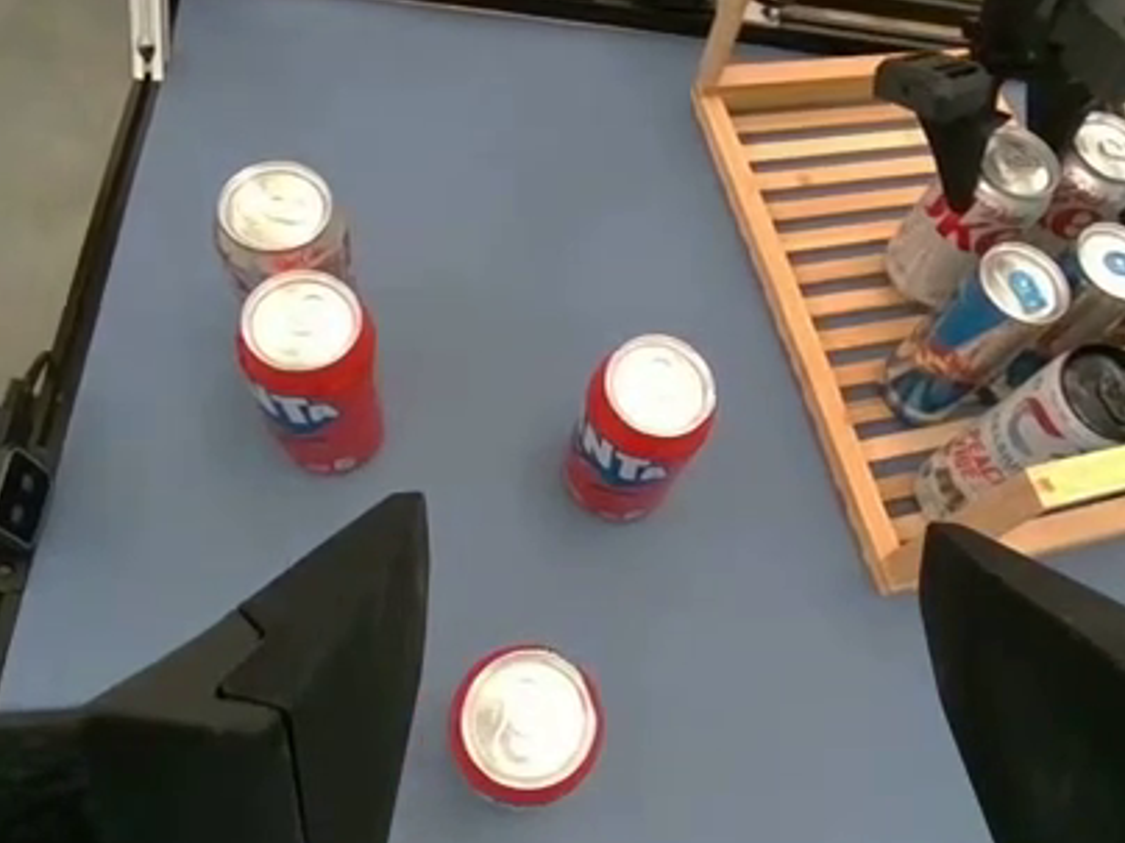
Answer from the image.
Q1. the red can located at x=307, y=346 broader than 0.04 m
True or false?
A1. True

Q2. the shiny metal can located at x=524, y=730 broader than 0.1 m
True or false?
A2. False

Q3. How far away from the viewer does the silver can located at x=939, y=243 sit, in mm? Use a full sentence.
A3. The estimated depth of the silver can located at x=939, y=243 from the camera is 568 mm.

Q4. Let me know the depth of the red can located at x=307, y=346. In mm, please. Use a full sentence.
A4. The red can located at x=307, y=346 has a depth from the camera of 416 mm.

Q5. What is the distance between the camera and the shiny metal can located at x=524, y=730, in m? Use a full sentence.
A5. In camera coordinates, the shiny metal can located at x=524, y=730 has a depth of 0.36 m.

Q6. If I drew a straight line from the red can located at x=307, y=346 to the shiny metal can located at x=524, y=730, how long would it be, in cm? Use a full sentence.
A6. The segment joining the red can located at x=307, y=346 and the shiny metal can located at x=524, y=730 has a length of 20 cm.

